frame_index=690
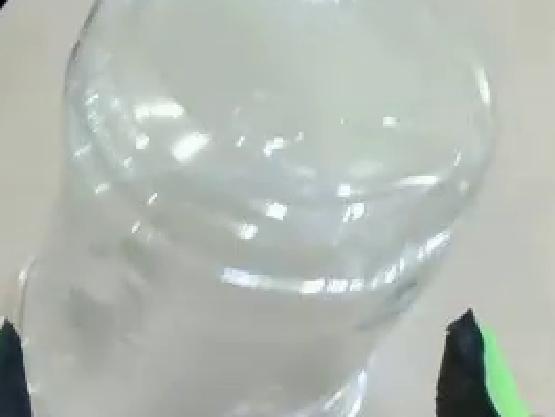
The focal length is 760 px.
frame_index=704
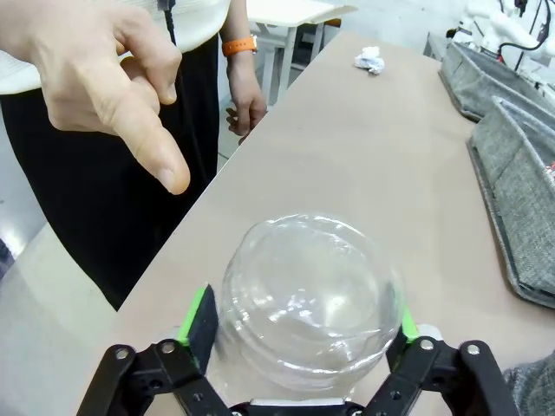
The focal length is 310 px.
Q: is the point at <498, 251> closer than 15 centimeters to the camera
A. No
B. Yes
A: A
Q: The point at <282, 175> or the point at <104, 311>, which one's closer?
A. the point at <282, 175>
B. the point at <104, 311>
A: A
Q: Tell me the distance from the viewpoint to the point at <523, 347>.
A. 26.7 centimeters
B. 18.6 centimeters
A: B
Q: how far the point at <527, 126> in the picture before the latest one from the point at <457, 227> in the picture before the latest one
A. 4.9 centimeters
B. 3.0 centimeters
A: A
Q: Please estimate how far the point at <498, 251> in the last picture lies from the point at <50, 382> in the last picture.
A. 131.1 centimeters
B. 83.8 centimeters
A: A
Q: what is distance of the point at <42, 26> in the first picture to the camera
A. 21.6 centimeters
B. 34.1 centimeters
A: A
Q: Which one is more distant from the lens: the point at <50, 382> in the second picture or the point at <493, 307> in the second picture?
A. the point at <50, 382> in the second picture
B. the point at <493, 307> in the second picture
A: A
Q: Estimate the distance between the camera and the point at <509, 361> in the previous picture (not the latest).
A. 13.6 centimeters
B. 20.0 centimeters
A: B
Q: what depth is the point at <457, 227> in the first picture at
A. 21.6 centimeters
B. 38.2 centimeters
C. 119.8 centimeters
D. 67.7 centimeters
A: A
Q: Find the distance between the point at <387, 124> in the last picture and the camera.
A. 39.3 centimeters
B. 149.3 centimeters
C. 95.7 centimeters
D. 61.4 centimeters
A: A
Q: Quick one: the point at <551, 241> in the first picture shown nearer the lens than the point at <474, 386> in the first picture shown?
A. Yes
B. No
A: B
